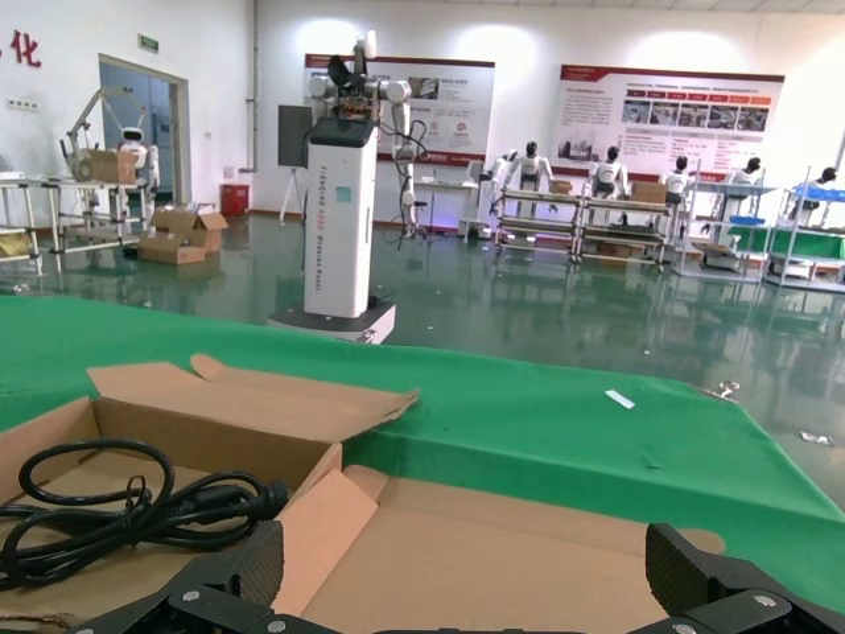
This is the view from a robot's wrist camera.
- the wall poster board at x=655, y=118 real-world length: 241 cm
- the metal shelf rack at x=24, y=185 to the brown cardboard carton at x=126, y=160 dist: 84 cm
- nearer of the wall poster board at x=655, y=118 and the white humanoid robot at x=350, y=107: The white humanoid robot
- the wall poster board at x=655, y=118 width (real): 113 cm
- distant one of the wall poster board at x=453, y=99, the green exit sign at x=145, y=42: The wall poster board
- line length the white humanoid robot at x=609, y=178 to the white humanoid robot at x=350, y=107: 443 cm
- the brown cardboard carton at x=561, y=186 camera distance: 627 cm
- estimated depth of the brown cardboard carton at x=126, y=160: 460 cm
